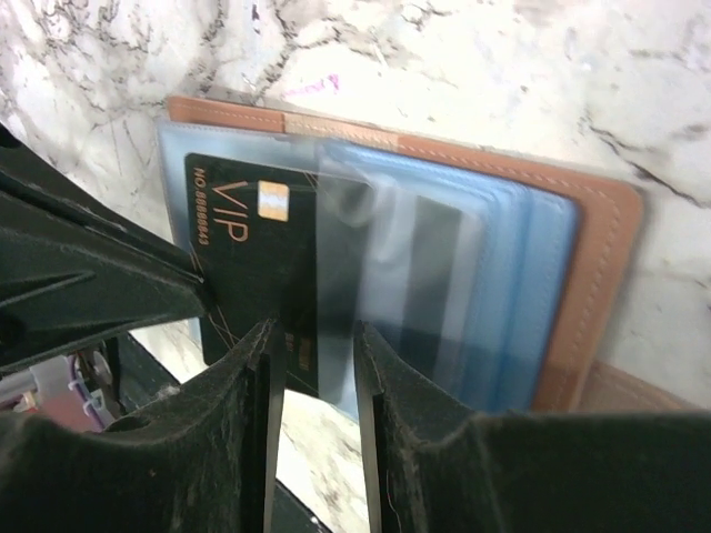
Query: Is it the case that pixel x=37, y=126 is closer to the camera than pixel x=34, y=197? Reply YES or NO.
Result: NO.
Query: Is it the case that pixel x=257, y=297 is closer to the camera than pixel x=664, y=331? Reply YES or NO.
Result: NO.
Query: Is it the case that pixel x=187, y=100 is closer to the camera than pixel x=538, y=320? Reply YES or NO.
Result: NO.
Query: At what distance from the camera does pixel x=108, y=278 appear (m)? No need to be exact.
Result: 0.15 m.
Query: How much is the distance from pixel x=37, y=126 to pixel x=187, y=100 (m)? No need to be exact.
Result: 0.24 m.
